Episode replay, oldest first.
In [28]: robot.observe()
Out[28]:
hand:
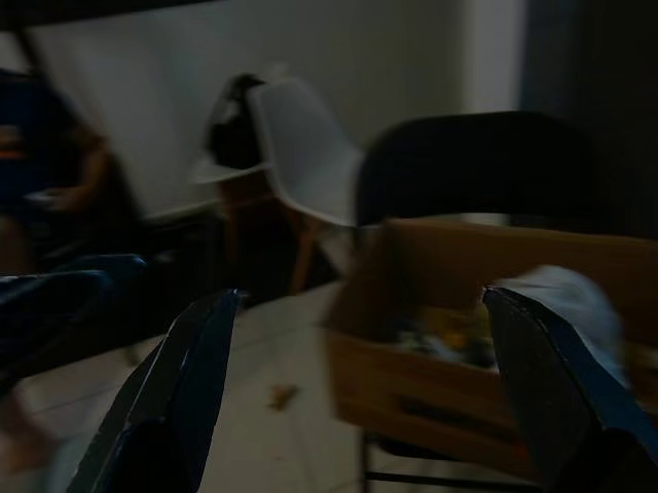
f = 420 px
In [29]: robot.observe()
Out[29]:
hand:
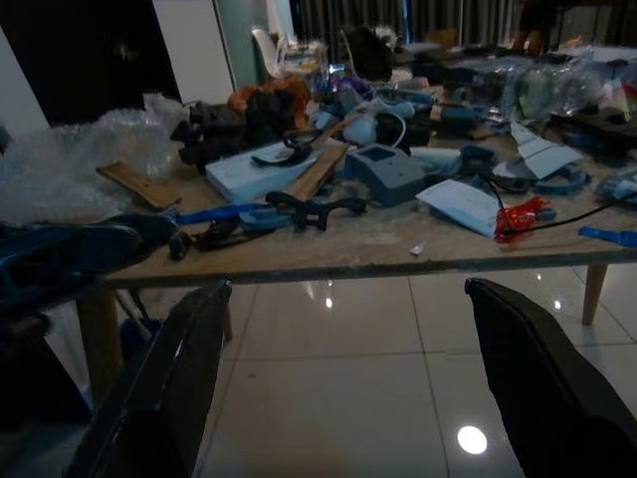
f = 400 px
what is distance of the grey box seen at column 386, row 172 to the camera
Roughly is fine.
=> I'd say 19 inches.
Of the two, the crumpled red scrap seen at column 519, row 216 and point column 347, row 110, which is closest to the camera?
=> That would be the crumpled red scrap seen at column 519, row 216.
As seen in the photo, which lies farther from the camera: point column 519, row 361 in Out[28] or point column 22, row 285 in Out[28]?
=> The more distant is point column 22, row 285 in Out[28].
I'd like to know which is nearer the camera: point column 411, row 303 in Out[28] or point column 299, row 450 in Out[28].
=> Going with point column 411, row 303 in Out[28].
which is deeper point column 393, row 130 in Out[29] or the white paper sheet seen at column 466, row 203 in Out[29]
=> It's point column 393, row 130 in Out[29].
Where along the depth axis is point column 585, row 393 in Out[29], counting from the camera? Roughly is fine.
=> 3 inches, roughly.
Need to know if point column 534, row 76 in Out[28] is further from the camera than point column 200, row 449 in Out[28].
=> yes
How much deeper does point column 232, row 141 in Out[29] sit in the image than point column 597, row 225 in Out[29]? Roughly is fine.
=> Depth difference is 9 inches.
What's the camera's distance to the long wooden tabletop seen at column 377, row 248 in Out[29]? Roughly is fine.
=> 16 inches.
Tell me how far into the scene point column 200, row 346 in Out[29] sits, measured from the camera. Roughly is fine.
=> 3 inches.
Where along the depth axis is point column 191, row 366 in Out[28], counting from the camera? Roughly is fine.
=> Somewhere near 3 inches.
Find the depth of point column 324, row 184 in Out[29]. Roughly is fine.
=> Approximately 20 inches.
